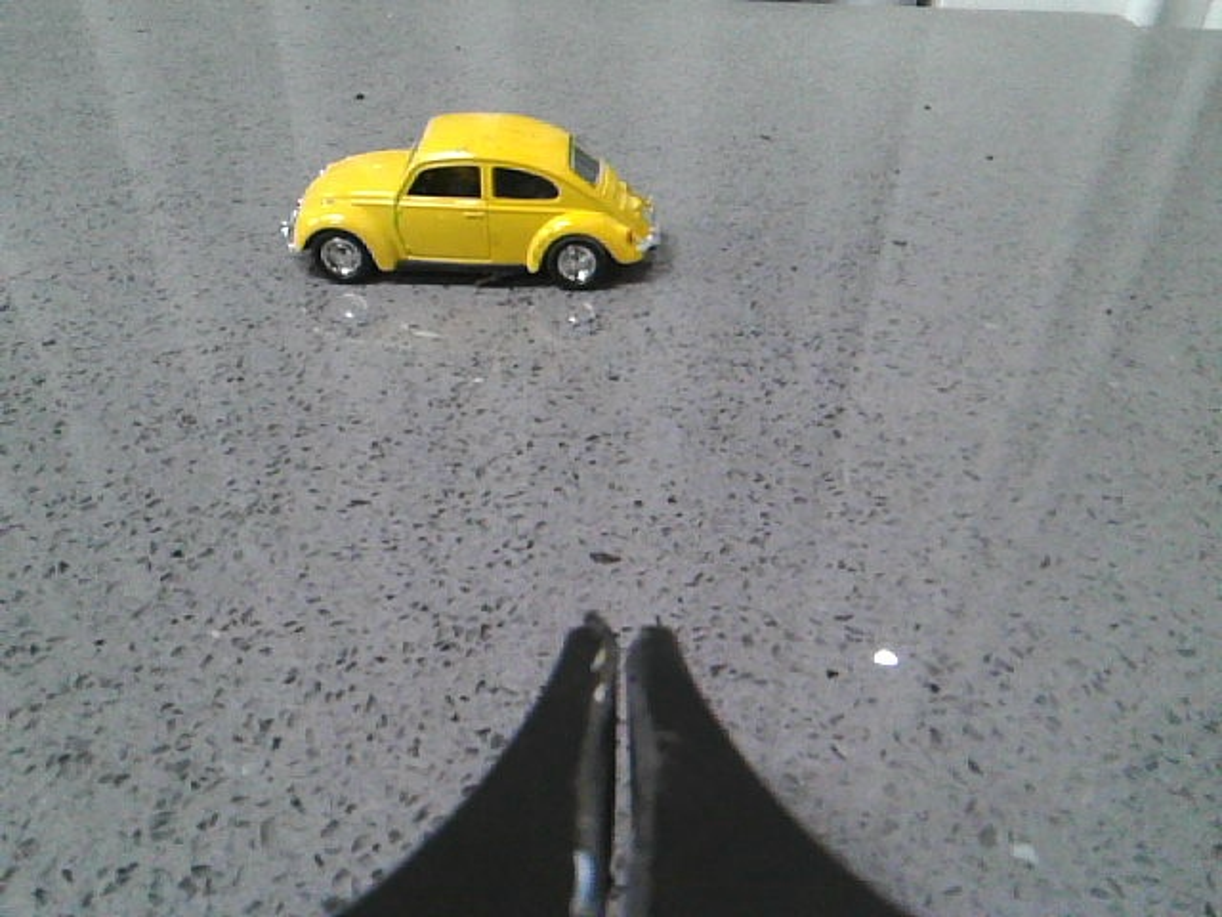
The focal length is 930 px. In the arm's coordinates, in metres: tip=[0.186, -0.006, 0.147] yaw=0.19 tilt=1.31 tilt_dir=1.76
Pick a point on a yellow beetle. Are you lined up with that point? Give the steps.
Yellow beetle: at (493, 190)
Spot straight below the gripper: (626, 865)
Gap right in the image: about -0.032 m
Gap up in the image: about 0.180 m
Image right, in the arm's axes = (cos(yaw), sin(yaw)) = (cos(0.19), sin(0.19)) = (0.982, 0.189)
Image up, in the arm's axes = (-sin(yaw), cos(yaw)) = (-0.189, 0.982)
Move = gap right * image right + gap up * image up = -0.032 * (0.982, 0.189) + 0.180 * (-0.189, 0.982) = (-0.065, 0.171) m
Goal = tip + move = (0.186, -0.006) + (-0.065, 0.171) = (0.121, 0.165) m
Length of the move = sqrt((-0.065)^2 + 0.171^2) = 0.183 m
Lined up (within 0.02 m)? 0.183 >= 0.02, so no
